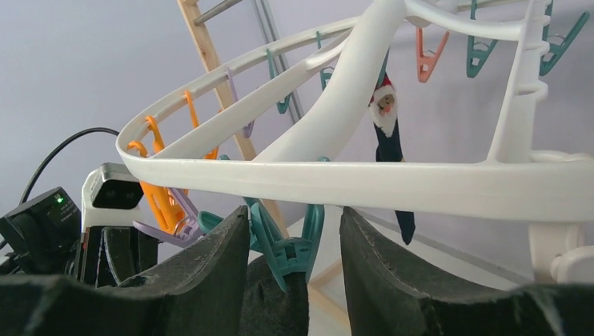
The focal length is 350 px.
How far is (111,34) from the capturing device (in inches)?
29.39

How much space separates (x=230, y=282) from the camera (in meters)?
0.107

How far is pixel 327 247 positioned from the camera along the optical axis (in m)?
0.861

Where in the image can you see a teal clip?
[290,241]

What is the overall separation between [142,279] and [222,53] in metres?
0.872

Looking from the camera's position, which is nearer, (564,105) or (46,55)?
(564,105)

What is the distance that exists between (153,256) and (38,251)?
0.390 feet

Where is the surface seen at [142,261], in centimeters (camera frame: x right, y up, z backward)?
(-14.6, -8.8, -32.3)

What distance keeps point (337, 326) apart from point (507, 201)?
0.600 m

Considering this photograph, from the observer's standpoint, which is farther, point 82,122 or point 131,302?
point 82,122

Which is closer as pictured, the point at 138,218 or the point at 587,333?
the point at 587,333

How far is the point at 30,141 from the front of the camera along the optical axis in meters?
0.709

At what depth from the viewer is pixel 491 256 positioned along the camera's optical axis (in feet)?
2.137

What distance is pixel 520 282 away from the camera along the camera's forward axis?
59.8 cm

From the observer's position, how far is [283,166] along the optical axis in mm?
137

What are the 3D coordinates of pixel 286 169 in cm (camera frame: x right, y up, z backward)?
(-0.4, -0.1, -13.7)

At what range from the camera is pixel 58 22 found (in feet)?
2.280

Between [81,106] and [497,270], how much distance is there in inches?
35.75
